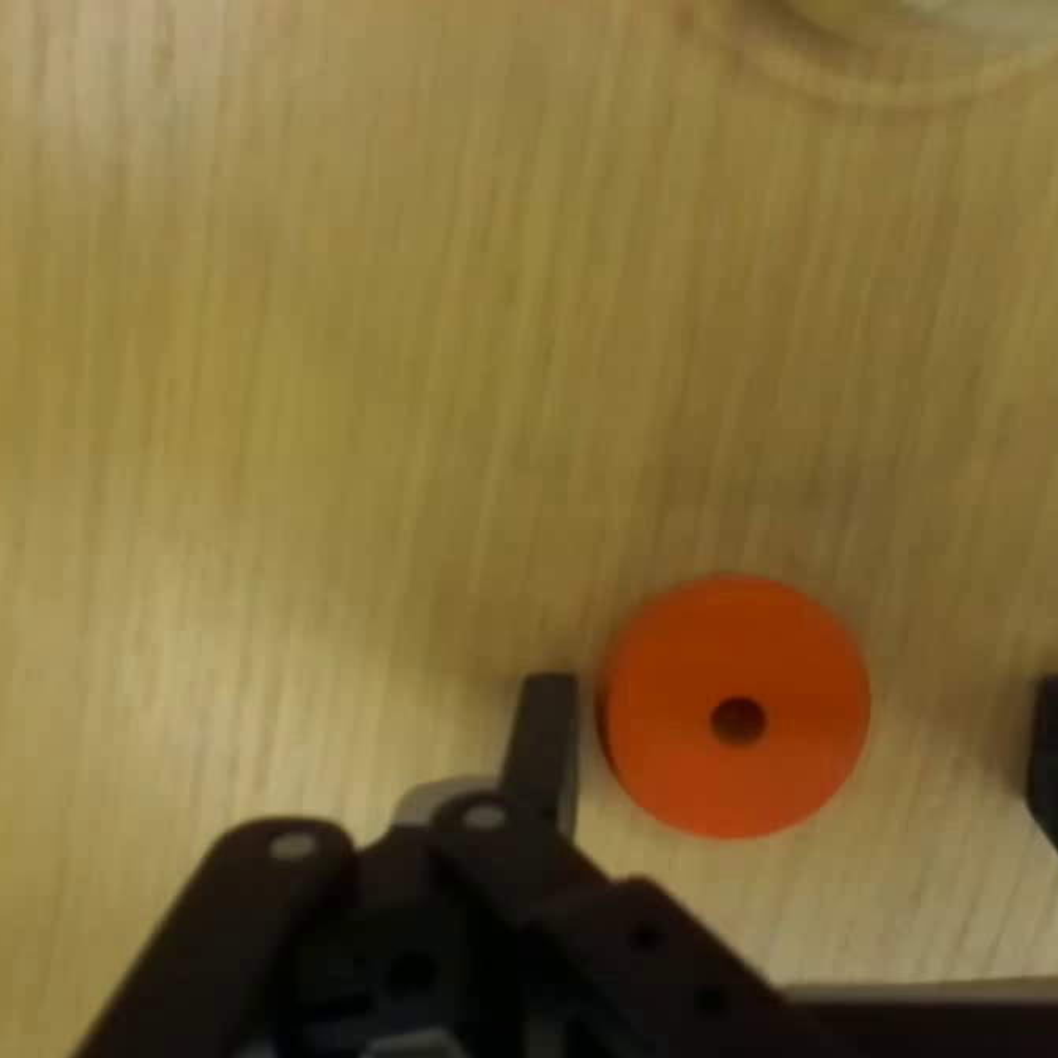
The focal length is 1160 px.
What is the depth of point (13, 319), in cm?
14.6
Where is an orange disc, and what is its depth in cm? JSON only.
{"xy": [735, 680], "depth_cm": 15.2}
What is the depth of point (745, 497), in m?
0.154
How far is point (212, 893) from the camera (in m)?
0.106
